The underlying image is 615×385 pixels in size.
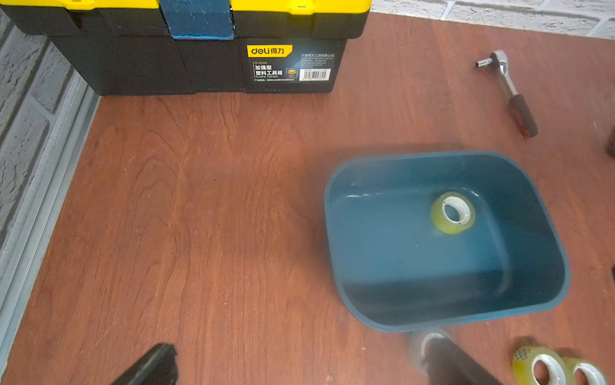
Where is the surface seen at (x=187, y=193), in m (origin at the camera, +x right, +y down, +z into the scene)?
(-0.151, 0.002, 0.338)

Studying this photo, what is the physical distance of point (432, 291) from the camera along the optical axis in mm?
318

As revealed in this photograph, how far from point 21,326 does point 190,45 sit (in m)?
0.33

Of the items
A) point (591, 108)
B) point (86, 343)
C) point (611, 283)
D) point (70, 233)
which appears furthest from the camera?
point (591, 108)

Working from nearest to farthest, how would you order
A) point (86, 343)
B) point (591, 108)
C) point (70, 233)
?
point (86, 343)
point (70, 233)
point (591, 108)

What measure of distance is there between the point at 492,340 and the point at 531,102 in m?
0.37

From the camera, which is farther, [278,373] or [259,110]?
[259,110]

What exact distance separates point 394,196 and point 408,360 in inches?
7.01

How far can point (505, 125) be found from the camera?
0.43 meters

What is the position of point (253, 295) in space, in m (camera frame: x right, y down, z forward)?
(-0.061, 0.109, 0.302)

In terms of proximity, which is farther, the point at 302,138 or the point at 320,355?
the point at 302,138

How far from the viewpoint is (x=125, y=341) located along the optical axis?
27.5 cm

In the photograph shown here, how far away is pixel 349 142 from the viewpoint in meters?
0.39

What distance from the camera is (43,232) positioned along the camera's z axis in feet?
1.04

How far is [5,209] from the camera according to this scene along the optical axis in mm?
332

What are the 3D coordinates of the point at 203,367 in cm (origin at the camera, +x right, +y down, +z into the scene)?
(-10.6, 16.7, 27.3)

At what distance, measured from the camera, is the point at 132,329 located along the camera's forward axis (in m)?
0.28

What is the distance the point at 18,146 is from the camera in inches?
13.53

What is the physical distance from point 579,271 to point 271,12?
0.47m

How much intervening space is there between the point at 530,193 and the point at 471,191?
68 mm

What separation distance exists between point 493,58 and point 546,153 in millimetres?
170

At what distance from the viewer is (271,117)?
39.1cm

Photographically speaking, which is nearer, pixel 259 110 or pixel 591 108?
pixel 259 110
